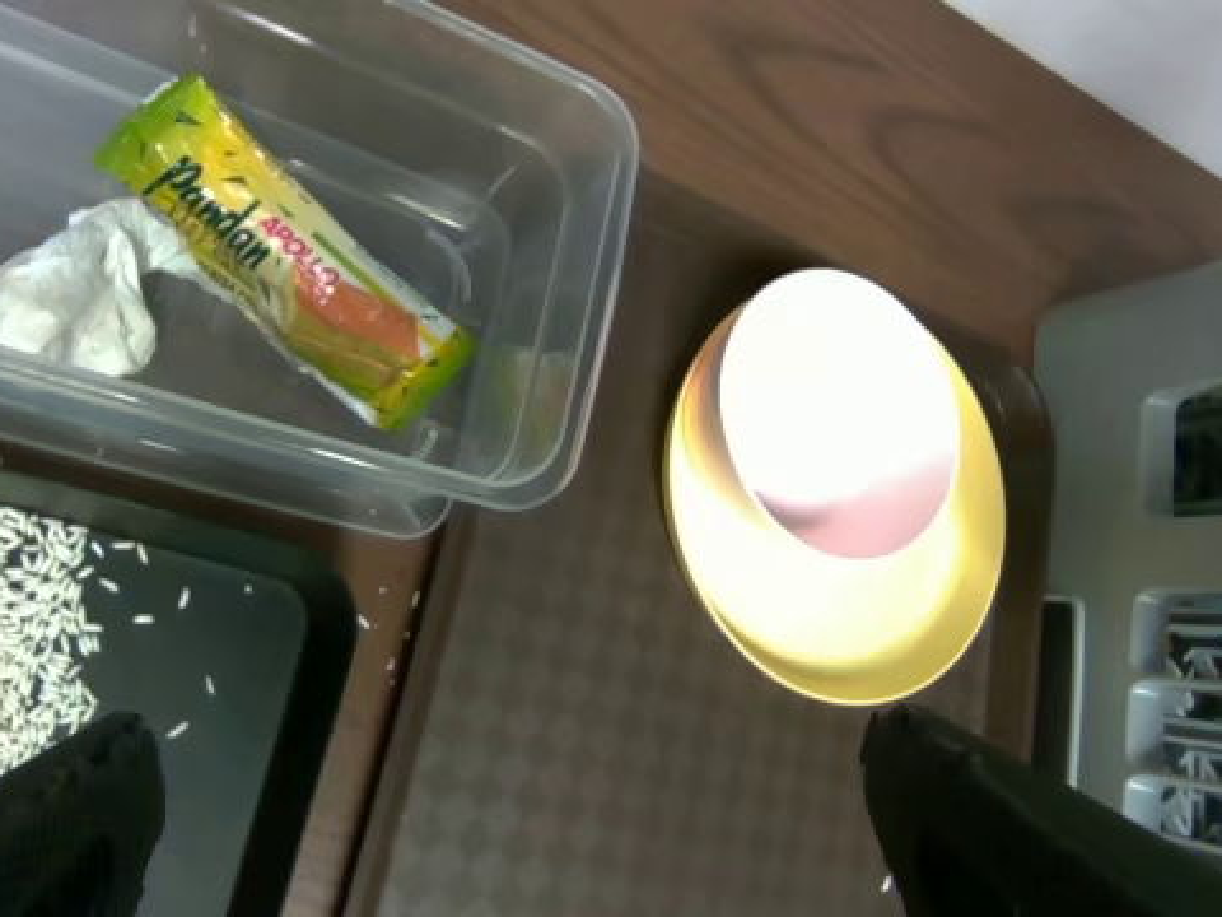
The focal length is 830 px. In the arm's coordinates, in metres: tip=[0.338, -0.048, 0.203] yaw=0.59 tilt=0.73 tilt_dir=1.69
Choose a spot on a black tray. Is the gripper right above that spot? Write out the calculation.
Black tray: pixel (260, 635)
Spot straight below the gripper: (275, 656)
Offset right in the image ≈ -0.006 m
Offset up in the image ≈ 0.008 m
Image right, in the arm's axes = (cos(yaw), sin(yaw)) = (cos(0.59), sin(0.59)) = (0.831, 0.556)
Image up, in the arm's axes = (-sin(yaw), cos(yaw)) = (-0.556, 0.831)
Move = offset right × image right + offset up × image up = -0.006 × (0.831, 0.556) + 0.008 × (-0.556, 0.831) = (-0.009, 0.003) m
Target = tip + move = (0.338, -0.048) + (-0.009, 0.003) = (0.329, -0.045) m
Length of the move = √((-0.009)² + 0.003²) = 0.009 m
Lined up (within 0.02 m)? 0.009 < 0.02, so yes
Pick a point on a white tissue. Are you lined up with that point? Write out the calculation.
White tissue: pixel (62, 309)
Spot straight below the gripper: (275, 656)
Offset right in the image ≈ -0.073 m
Offset up in the image ≈ 0.104 m
Image right, in the arm's axes = (cos(yaw), sin(yaw)) = (cos(0.59), sin(0.59)) = (0.831, 0.556)
Image up, in the arm's axes = (-sin(yaw), cos(yaw)) = (-0.556, 0.831)
Move = offset right × image right + offset up × image up = -0.073 × (0.831, 0.556) + 0.104 × (-0.556, 0.831) = (-0.118, 0.046) m
Target = tip + move = (0.338, -0.048) + (-0.118, 0.046) = (0.220, -0.002) m
Length of the move = √((-0.118)² + 0.046²) = 0.127 m
Lined up (within 0.02 m)? 0.127 ≥ 0.02, so no
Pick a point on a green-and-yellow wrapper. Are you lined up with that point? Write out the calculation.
Green-and-yellow wrapper: pixel (339, 314)
Spot straight below the gripper: (275, 656)
Offset right in the image ≈ 0.012 m
Offset up in the image ≈ 0.121 m
Image right, in the arm's axes = (cos(yaw), sin(yaw)) = (cos(0.59), sin(0.59)) = (0.831, 0.556)
Image up, in the arm's axes = (-sin(yaw), cos(yaw)) = (-0.556, 0.831)
Move = offset right × image right + offset up × image up = 0.012 × (0.831, 0.556) + 0.121 × (-0.556, 0.831) = (-0.057, 0.107) m
Target = tip + move = (0.338, -0.048) + (-0.057, 0.107) = (0.281, 0.059) m
Length of the move = √((-0.057)² + 0.107²) = 0.121 m
Lined up (within 0.02 m)? 0.121 ≥ 0.02, so no
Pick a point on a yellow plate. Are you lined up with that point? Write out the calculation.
Yellow plate: pixel (849, 625)
Spot straight below the gripper: (275, 656)
Offset right in the image ≈ 0.249 m
Offset up in the image ≈ 0.012 m
Image right, in the arm's axes = (cos(yaw), sin(yaw)) = (cos(0.59), sin(0.59)) = (0.831, 0.556)
Image up, in the arm's axes = (-sin(yaw), cos(yaw)) = (-0.556, 0.831)
Move = offset right × image right + offset up × image up = 0.249 × (0.831, 0.556) + 0.012 × (-0.556, 0.831) = (0.200, 0.148) m
Target = tip + move = (0.338, -0.048) + (0.200, 0.148) = (0.538, 0.100) m
Length of the move = √(0.200² + 0.148²) = 0.249 m
Lined up (within 0.02 m)? 0.249 ≥ 0.02, so no
